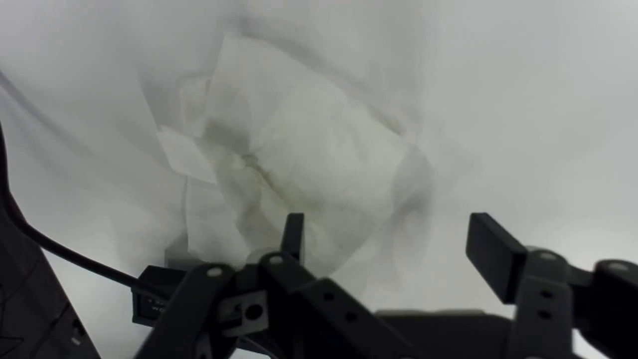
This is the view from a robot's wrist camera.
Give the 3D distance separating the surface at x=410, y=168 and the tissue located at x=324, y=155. Approximately 4.8 centimeters.
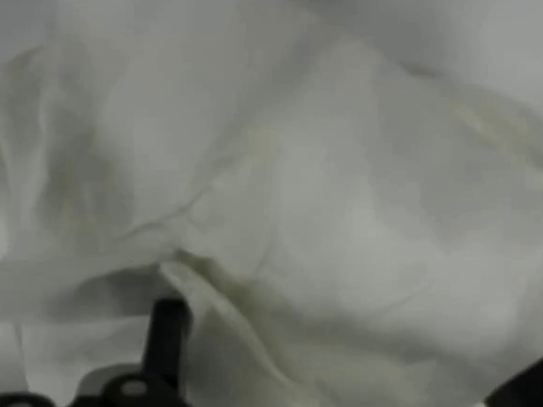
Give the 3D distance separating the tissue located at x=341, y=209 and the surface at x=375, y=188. Approximately 0.8 centimeters.
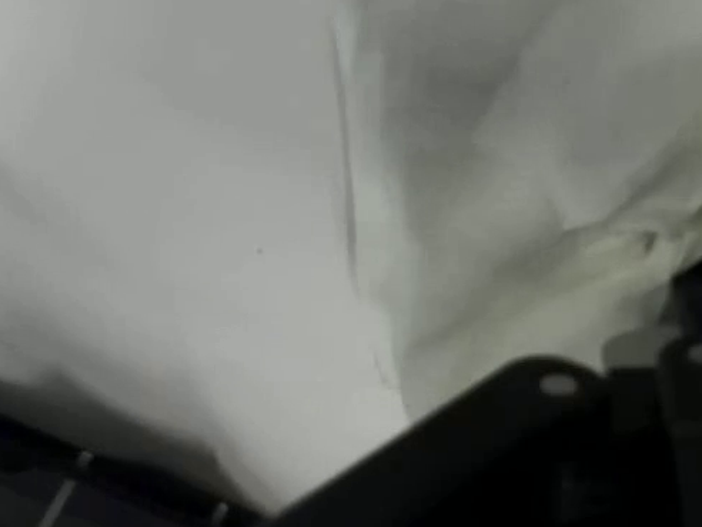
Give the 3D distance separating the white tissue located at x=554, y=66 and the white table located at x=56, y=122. Approximately 10.0 centimeters.
